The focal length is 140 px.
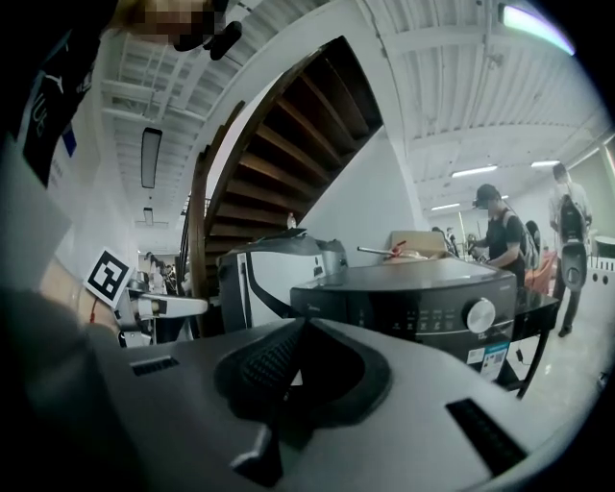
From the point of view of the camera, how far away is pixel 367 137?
1.65 m

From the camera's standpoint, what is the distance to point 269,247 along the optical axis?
0.74 meters

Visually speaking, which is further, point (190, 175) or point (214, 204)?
point (190, 175)

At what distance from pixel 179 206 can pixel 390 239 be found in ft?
13.37

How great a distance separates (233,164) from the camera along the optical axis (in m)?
1.05

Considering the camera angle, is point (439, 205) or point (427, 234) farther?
point (439, 205)

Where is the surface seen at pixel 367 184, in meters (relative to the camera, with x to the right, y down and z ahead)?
(0.767, -0.805, 1.780)

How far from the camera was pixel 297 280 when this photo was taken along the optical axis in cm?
72.3

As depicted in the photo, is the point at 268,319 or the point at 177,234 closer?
the point at 268,319

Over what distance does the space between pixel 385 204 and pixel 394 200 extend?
121 mm

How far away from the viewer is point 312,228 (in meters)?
2.16

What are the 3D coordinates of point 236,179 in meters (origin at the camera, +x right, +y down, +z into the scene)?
(-0.711, -0.636, 1.260)

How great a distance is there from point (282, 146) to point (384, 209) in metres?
1.38

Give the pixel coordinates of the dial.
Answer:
[479,314]

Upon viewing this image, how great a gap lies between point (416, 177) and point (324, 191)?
3057 millimetres

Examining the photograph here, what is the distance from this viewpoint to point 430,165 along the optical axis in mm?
2610

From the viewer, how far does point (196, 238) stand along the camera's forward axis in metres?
1.30

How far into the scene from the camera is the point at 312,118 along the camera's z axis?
118.0 cm
